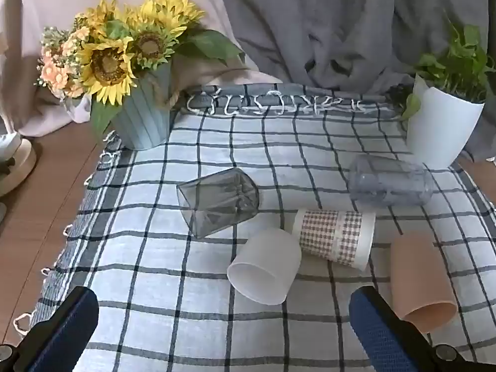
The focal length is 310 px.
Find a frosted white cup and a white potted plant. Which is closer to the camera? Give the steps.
Frosted white cup: at (264, 269), depth ≈ 28.6 cm
White potted plant: at (452, 89), depth ≈ 39.9 cm
Depths: 28.6 < 39.9
Answer: frosted white cup
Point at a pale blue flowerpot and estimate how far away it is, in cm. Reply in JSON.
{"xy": [142, 120], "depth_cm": 49.7}
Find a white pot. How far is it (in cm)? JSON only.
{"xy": [441, 127], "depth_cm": 41.2}
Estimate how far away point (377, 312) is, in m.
0.084
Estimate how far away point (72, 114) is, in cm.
65.4
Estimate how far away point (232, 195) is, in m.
0.379
